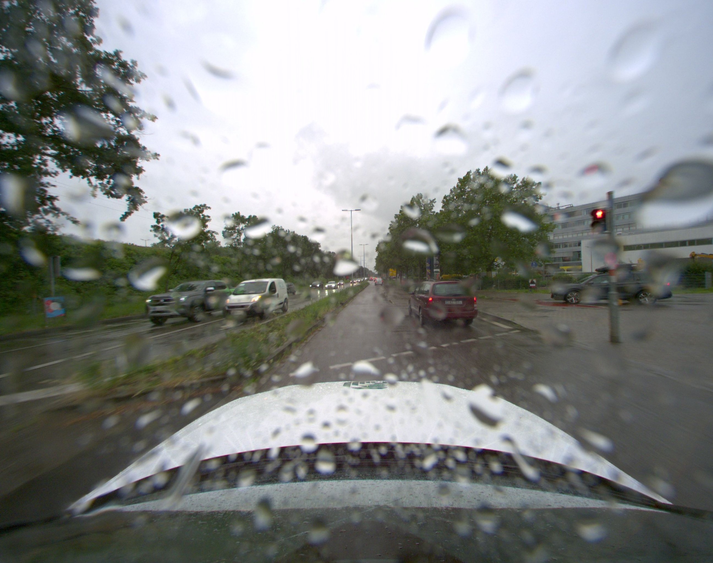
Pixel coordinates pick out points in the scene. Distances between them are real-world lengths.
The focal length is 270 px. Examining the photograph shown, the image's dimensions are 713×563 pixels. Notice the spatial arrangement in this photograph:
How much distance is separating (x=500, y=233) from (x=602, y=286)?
61.9 ft

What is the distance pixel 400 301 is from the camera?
17.9m

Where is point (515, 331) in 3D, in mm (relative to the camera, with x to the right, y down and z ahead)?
(4399, 1452, 7620)

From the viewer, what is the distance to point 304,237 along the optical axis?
6245 centimetres

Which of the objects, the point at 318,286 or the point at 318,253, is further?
the point at 318,253

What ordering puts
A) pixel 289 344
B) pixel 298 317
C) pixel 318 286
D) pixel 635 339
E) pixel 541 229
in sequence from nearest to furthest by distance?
1. pixel 289 344
2. pixel 635 339
3. pixel 298 317
4. pixel 541 229
5. pixel 318 286

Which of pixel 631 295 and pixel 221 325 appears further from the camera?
pixel 631 295

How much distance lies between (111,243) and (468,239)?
4094 centimetres

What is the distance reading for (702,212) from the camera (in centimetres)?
7300

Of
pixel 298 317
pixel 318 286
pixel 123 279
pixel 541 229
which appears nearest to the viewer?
pixel 298 317

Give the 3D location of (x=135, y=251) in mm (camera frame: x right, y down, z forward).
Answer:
(-26457, -3311, 31222)

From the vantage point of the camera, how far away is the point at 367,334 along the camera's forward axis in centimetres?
733

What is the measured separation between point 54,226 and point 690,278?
137ft

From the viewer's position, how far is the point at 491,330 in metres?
7.55

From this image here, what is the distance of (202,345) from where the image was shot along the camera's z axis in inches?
219

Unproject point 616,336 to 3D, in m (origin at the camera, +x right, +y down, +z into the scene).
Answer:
(6.32, 1.39, 6.62)

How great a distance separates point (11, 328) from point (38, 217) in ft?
21.0

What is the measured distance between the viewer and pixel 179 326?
10.6 meters

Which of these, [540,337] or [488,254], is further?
[488,254]

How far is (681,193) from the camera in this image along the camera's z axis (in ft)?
250

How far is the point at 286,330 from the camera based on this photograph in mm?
7048

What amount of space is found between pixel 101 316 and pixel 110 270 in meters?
15.0

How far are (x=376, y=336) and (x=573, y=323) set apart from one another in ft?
20.9
